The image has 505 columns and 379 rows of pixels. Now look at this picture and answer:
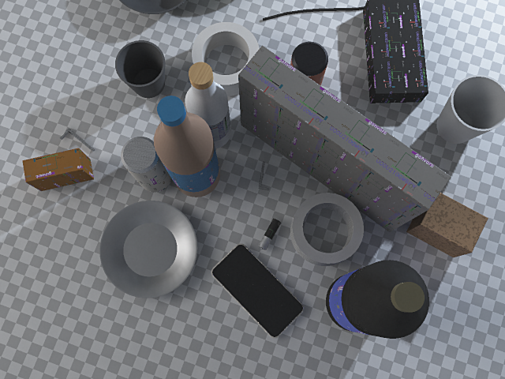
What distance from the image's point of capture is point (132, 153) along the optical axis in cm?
78.0

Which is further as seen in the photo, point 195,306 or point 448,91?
point 448,91

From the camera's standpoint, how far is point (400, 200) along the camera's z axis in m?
0.73

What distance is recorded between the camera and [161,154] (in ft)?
2.35

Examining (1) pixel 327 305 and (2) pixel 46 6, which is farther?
(2) pixel 46 6

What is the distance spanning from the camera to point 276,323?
855 millimetres

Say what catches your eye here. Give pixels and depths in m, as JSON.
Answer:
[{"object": "phone", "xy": [257, 290], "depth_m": 0.865}]

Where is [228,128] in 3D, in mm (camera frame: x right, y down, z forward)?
(-37, -95, 875)

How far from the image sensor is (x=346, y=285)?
699 mm

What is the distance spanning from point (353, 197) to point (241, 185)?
0.18 metres

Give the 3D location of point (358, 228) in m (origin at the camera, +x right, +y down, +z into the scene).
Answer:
(0.159, 0.058, 0.846)

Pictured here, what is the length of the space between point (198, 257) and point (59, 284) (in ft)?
0.71

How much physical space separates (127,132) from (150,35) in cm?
17.6

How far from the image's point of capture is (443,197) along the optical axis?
0.83 meters

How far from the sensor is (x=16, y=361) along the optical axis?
0.85m

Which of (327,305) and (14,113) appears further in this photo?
(14,113)

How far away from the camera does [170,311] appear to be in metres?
0.87

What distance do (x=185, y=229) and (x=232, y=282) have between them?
0.11 m
